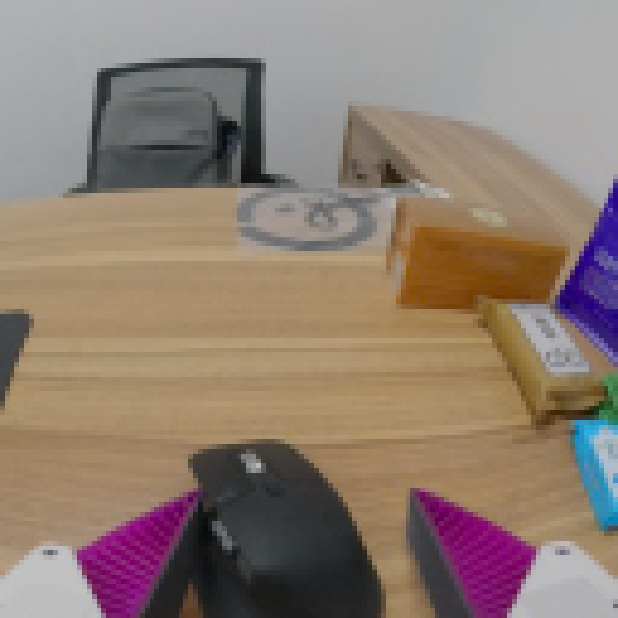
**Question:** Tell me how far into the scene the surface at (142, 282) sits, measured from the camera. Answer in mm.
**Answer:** 352 millimetres

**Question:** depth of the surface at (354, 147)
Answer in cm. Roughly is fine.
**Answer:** 112 centimetres

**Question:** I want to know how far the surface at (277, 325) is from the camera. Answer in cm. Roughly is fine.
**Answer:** 32 centimetres

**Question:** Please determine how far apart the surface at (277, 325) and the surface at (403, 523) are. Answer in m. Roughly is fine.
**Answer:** 0.17 metres

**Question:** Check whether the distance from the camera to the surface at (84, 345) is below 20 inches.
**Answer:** yes

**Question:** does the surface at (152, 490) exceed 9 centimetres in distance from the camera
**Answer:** yes

